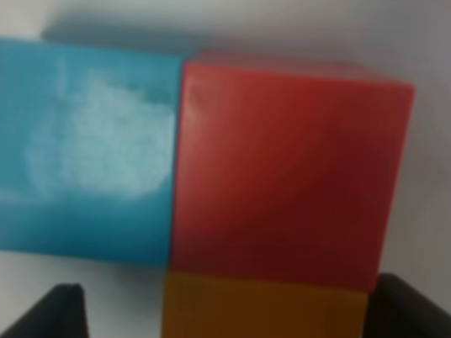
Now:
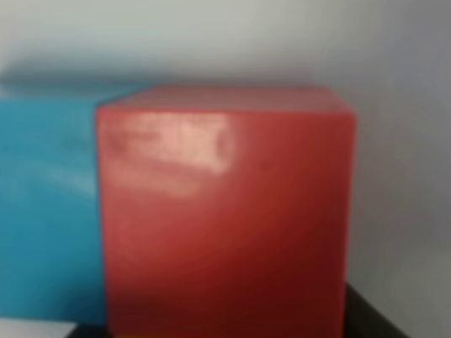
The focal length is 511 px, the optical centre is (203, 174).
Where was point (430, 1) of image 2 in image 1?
out of view
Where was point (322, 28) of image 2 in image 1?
out of view
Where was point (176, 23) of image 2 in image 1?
out of view
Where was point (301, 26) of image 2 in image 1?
out of view
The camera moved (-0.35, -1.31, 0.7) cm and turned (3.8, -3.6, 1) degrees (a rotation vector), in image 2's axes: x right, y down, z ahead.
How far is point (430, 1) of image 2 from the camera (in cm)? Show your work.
In image 1: out of view, so can't triangulate
Depth ≈ 12.4 cm
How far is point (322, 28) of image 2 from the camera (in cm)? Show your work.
In image 1: out of view, so can't triangulate
Depth ≈ 12.8 cm
